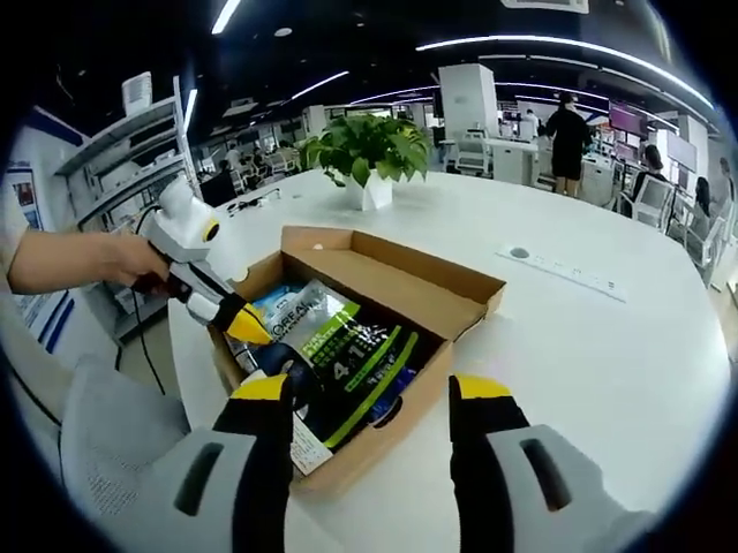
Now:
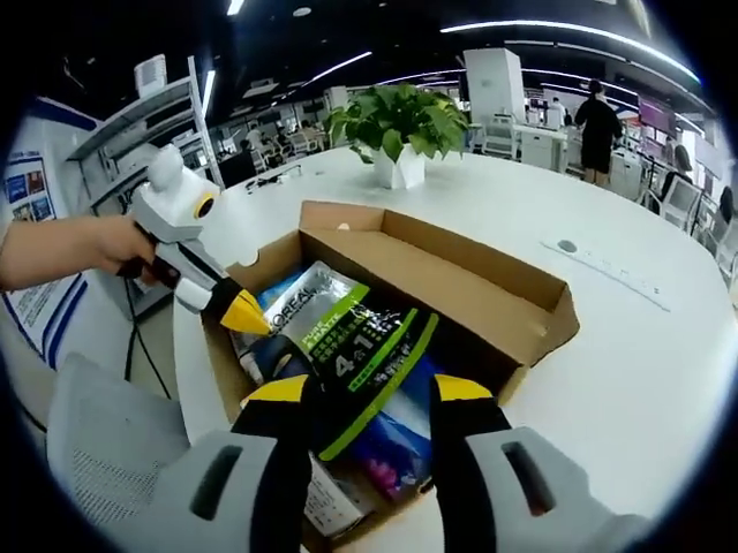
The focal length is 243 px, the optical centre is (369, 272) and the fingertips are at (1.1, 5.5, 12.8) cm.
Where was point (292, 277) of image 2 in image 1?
[276, 291]
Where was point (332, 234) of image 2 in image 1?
[309, 253]
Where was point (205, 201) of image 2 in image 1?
[212, 226]
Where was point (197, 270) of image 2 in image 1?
[205, 286]
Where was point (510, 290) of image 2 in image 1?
[457, 292]
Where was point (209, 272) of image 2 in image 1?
[216, 288]
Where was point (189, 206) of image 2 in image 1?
[199, 232]
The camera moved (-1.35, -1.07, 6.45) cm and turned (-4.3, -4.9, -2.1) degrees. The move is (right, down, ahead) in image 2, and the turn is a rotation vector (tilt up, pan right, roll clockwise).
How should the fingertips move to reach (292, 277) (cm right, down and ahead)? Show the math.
Same point in image 1: (276, 291)
Lens distortion: small
Without the rotation = (276, 291) rotated by (4.3, 4.9, 2.1) degrees = (299, 270)
Disparity in x = 299 − 292 = 7 px, too small to triangulate
Depth ≈ 32.0 cm
Right of the camera ≈ -10.5 cm
Down from the camera ≈ 0.6 cm
Offset = (right, down, depth) − fingertips = (-10.5, 0.6, 32.0) − (1.1, 5.5, 12.8) = (-11.6, -4.9, 19.2) cm
Is that point where the fingertips would close? no
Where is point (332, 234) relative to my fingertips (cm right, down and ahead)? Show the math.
Same point in image 1: (309, 253)
Lens distortion: small
Without the rotation = (309, 253) rotated by (4.3, 4.9, 2.1) degrees = (331, 233)
Disparity in x = 331 − 332 = -1 px, too small to triangulate
Depth ≈ 31.3 cm
Right of the camera = (x − centre x) × depth / focal length = (332 − 369) × 31.3 / 243 = -4.8 cm
Down from the camera = (y − centre y) × depth / focal length = (234 − 272) × 31.3 / 243 = -4.9 cm
Offset = (right, down, depth) − fingertips = (-4.8, -4.9, 31.3) − (1.1, 5.5, 12.8) = (-5.9, -10.4, 18.5) cm
Is that point where the fingertips would close? no
